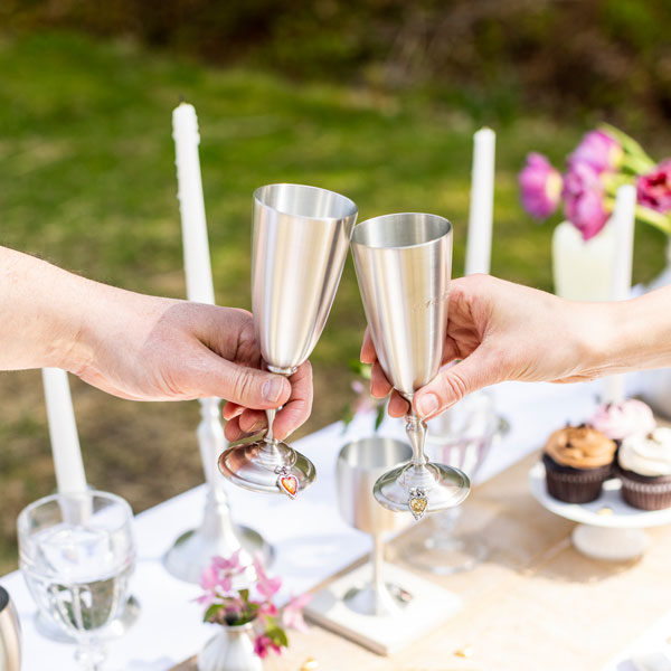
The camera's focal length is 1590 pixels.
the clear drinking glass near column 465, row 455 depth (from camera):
4.3 ft
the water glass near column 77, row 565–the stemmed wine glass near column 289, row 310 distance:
1.0 ft
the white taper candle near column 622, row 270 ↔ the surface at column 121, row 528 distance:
1.7 ft
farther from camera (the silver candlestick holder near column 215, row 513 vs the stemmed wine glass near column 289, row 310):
The silver candlestick holder
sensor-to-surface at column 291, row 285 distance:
3.4 ft
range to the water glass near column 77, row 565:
4.0 ft
